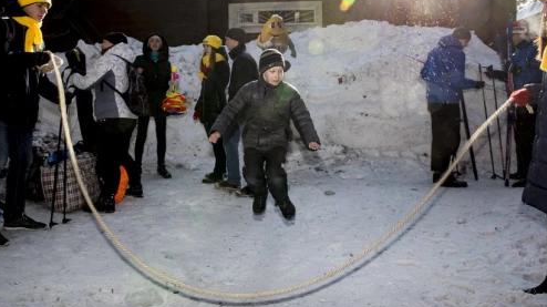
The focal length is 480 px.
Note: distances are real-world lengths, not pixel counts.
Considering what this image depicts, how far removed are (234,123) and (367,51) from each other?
6.79 metres

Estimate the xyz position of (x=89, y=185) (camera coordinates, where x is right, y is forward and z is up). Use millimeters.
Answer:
(-2456, 6301, -427)

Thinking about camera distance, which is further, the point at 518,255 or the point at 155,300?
the point at 518,255

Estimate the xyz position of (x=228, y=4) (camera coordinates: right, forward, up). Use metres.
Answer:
(-1.44, 15.13, 4.76)

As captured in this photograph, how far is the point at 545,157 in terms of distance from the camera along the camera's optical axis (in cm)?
352

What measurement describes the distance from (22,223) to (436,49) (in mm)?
6370

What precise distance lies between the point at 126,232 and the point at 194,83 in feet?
23.8

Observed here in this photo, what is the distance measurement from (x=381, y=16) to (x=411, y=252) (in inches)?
449

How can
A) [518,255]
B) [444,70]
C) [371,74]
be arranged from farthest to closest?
1. [371,74]
2. [444,70]
3. [518,255]

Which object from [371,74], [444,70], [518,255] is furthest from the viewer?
[371,74]

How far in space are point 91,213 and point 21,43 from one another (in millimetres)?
2376

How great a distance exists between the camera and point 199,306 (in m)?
3.74

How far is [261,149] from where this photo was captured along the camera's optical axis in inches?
197

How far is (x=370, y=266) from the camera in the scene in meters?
4.53

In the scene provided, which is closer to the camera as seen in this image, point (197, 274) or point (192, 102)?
point (197, 274)

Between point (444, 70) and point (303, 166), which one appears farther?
point (303, 166)

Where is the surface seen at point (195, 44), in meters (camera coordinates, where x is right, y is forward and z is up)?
(-2.47, 14.89, 3.43)

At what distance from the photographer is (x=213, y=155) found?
412 inches

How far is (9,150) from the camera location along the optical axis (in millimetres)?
4808

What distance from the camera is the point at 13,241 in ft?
16.3

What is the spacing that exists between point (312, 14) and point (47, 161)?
11.0 meters

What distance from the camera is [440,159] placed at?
7820 millimetres

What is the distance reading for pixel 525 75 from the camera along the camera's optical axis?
302 inches
